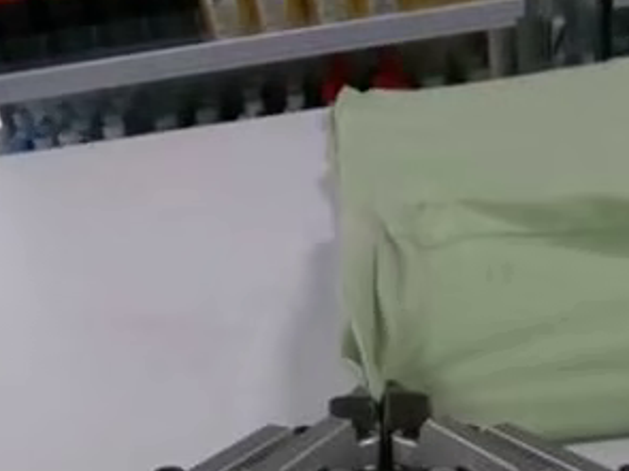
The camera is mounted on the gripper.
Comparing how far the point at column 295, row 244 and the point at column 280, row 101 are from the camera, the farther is the point at column 280, row 101.
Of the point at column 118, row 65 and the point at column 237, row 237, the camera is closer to the point at column 237, row 237.
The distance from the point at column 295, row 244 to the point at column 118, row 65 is 71.6 centimetres.
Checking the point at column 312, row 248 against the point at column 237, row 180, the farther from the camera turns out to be the point at column 237, row 180.
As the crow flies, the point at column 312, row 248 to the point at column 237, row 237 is 4.2 centimetres.
